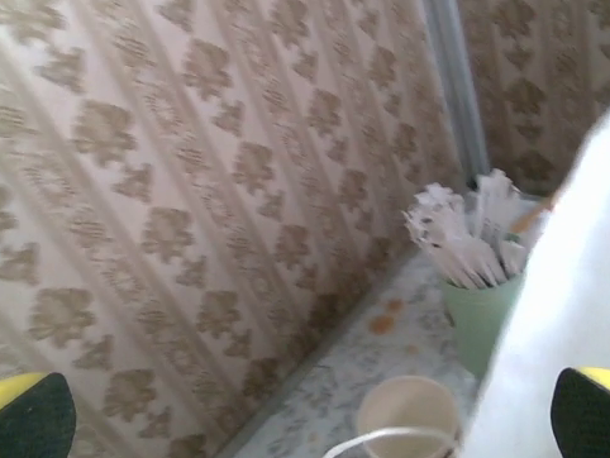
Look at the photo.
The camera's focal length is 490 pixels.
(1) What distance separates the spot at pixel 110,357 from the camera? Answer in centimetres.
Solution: 56.0cm.
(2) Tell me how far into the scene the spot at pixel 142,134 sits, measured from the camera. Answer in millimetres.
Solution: 533mm.
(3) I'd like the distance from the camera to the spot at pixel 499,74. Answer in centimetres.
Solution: 81.4cm.
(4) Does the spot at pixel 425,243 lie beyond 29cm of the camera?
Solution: Yes.
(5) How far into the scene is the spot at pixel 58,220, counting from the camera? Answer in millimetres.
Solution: 495mm.
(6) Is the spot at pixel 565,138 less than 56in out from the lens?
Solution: Yes.
